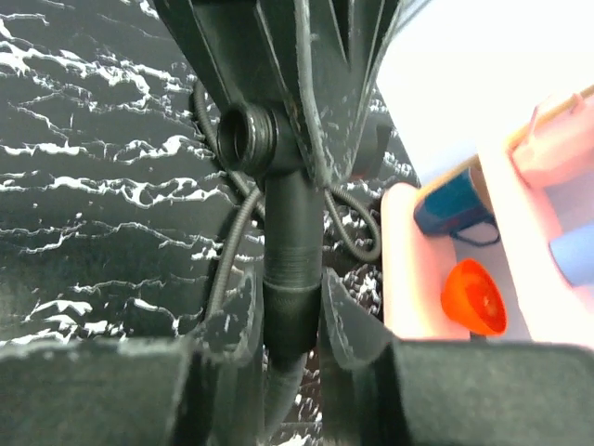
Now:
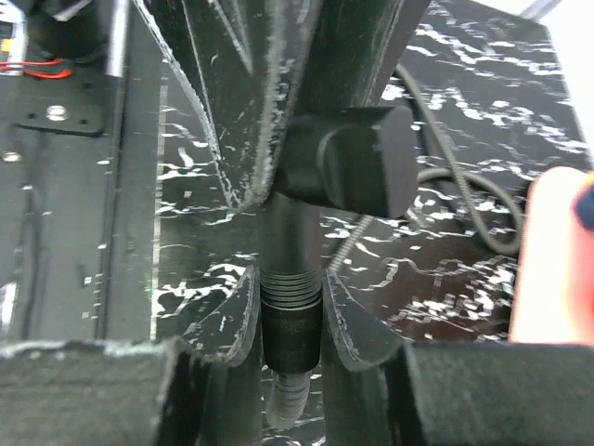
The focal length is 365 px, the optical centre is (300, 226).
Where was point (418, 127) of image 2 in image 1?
hidden
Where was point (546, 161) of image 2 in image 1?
[388, 179]
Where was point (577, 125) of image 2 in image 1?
[403, 150]
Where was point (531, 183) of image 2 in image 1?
[381, 198]
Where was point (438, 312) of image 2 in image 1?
hidden
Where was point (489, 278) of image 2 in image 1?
[360, 286]
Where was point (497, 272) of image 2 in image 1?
[365, 280]
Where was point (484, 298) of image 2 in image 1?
hidden
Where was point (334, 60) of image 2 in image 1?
moved
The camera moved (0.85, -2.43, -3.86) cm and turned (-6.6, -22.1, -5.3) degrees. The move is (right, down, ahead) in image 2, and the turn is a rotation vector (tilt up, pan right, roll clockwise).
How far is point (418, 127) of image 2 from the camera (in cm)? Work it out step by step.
Match in image 1: hidden, so can't triangulate
Depth ≈ 49.8 cm
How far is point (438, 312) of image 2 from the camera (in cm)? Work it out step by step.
Match in image 1: hidden, so can't triangulate
Depth ≈ 42.1 cm
